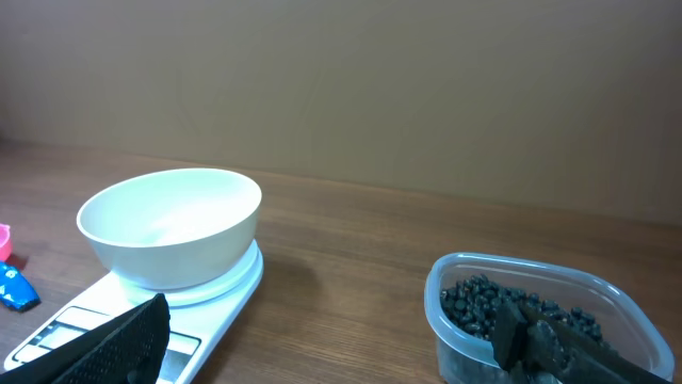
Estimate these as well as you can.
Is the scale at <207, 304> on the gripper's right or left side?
Left
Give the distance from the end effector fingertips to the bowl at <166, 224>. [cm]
36.9 centimetres
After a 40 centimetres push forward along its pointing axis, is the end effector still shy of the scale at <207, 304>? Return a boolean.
False
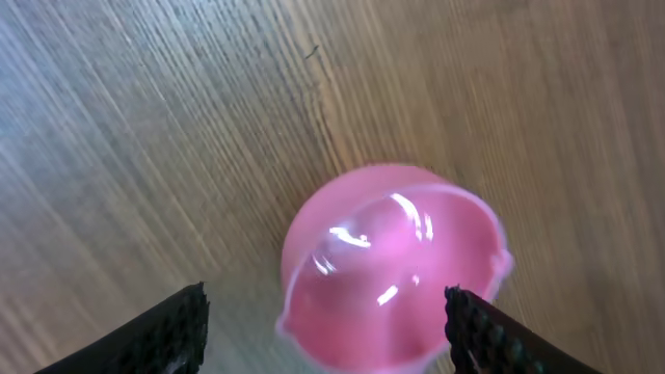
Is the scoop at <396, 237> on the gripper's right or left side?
Right
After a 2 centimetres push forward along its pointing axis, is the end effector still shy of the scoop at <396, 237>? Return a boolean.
True
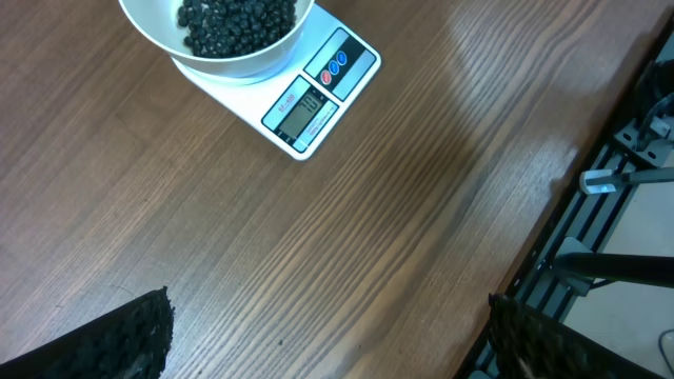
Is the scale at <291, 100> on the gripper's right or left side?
Left
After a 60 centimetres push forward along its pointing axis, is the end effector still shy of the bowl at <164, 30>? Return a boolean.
False
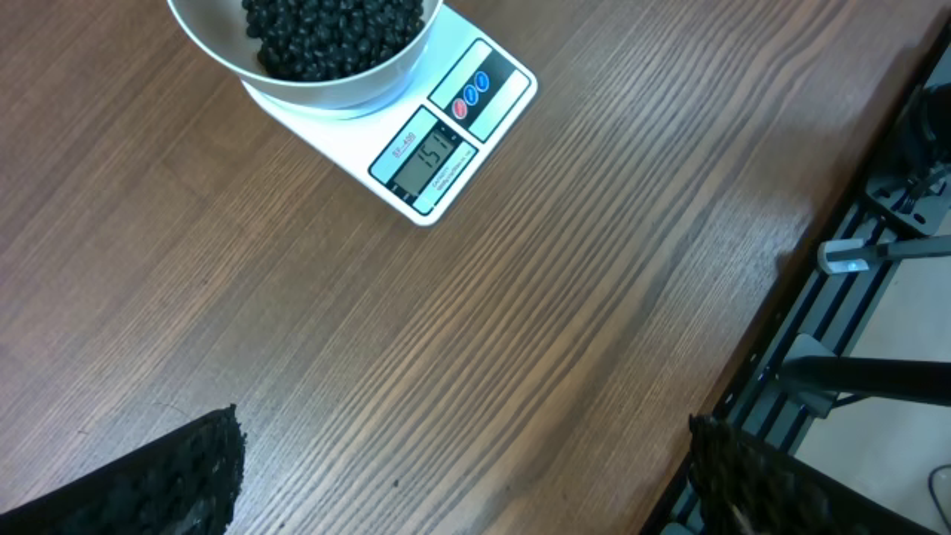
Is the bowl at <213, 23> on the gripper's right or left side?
Left
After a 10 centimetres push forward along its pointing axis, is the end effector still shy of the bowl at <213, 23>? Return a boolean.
True
